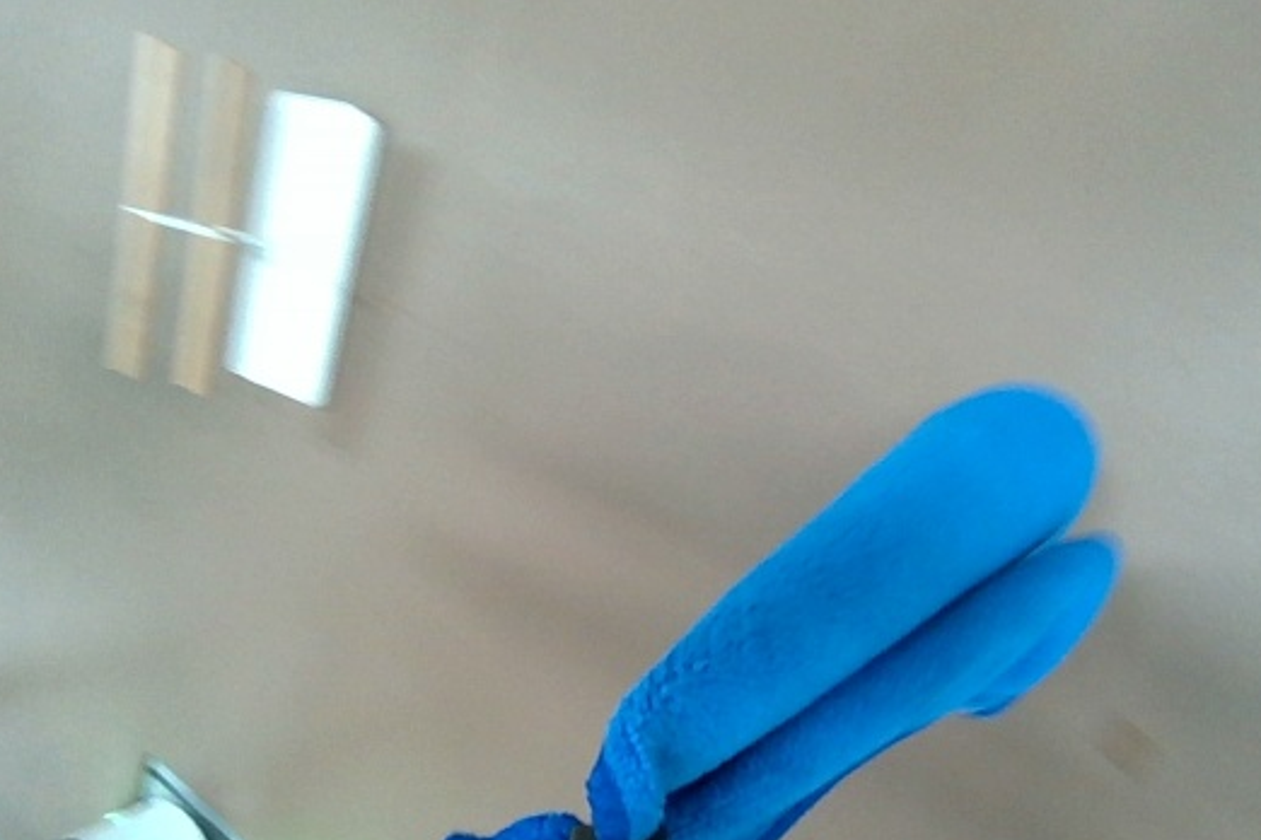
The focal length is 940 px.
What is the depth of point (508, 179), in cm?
68.5
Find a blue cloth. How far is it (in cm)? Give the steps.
Pixel: (933, 592)
Opposite edges: (771, 558), (916, 729)
Apparent span = √((916 − 771)² + (729 − 558)²) = 224 px
Physical span ≈ 4.9 cm
Depth = focal length × physical span / apparent span = 940 × 4.9 / 224 = 20.6 cm
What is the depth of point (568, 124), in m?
0.66
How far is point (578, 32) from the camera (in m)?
0.65
